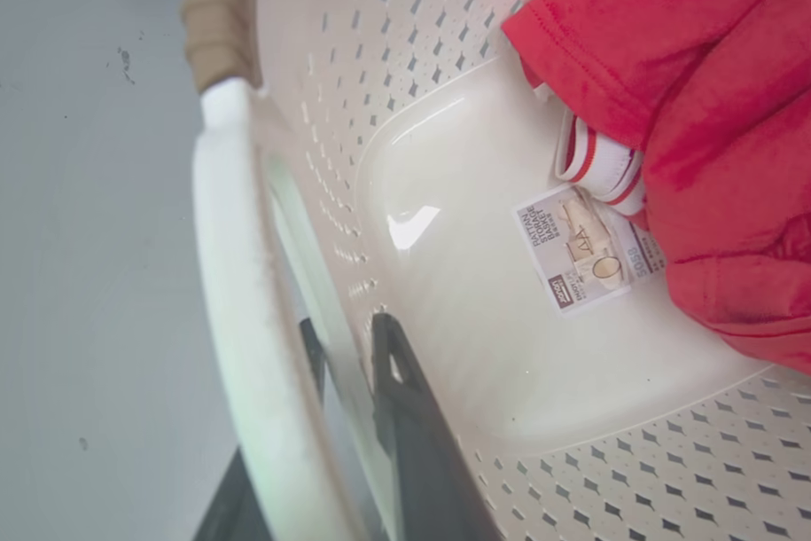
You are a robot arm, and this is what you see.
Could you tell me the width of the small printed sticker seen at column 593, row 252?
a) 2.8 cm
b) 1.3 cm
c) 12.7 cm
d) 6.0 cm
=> d
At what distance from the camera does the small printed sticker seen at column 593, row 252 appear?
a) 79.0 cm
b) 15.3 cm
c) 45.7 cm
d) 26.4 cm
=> d
